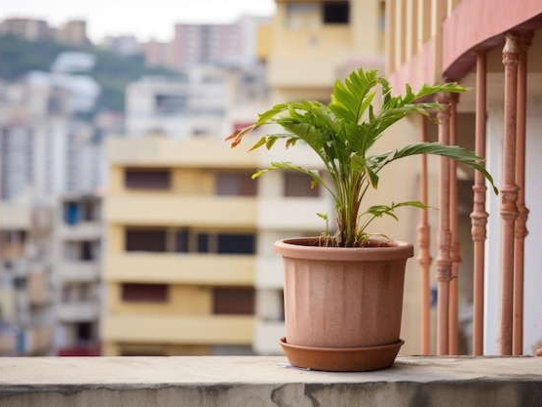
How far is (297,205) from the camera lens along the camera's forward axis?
122 ft

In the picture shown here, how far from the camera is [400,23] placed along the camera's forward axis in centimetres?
752

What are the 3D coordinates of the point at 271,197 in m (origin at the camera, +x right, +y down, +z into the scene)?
(0.01, -0.18, 37.53)

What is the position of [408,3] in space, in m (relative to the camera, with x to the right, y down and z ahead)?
(0.80, -1.15, 7.07)

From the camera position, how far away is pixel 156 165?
126 feet

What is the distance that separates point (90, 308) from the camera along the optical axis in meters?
55.6

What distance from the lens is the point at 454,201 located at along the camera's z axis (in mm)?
5968

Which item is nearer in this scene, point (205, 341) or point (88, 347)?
point (205, 341)

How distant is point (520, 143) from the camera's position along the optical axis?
457 centimetres

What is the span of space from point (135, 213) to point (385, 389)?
35.9 meters

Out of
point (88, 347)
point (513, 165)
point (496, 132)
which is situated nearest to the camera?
point (513, 165)

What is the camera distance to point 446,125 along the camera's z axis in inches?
228

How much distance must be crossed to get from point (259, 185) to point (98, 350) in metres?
19.8

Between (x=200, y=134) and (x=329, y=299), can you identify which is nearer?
(x=329, y=299)

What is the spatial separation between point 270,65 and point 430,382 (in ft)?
114

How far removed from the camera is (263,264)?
3713cm

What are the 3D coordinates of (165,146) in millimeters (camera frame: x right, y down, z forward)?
(-3297, -1762, 38266)

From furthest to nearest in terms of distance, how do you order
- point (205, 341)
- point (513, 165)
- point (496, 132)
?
1. point (205, 341)
2. point (496, 132)
3. point (513, 165)

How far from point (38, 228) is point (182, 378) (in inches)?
2362

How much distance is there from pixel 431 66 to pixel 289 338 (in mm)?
2778

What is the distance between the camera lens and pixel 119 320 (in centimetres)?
3855

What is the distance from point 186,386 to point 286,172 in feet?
111
